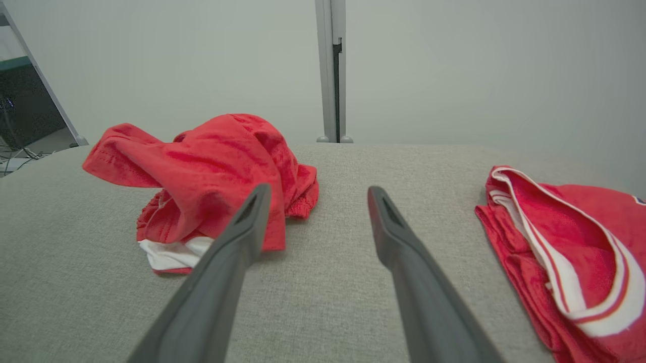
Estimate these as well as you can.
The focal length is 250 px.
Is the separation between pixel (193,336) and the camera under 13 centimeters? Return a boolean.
true
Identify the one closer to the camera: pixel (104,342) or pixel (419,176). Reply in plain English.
Pixel (104,342) is nearer.
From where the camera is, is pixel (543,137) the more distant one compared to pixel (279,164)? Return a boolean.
true
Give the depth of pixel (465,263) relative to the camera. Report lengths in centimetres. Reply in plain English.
The depth is 21.0 centimeters.
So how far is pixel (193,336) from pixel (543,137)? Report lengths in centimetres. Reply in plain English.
They're about 83.8 centimeters apart.
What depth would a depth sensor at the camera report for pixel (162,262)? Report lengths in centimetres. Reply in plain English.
Roughly 20.7 centimeters from the viewpoint.
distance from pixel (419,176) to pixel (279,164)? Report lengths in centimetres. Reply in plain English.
Best guess: 19.2 centimeters.
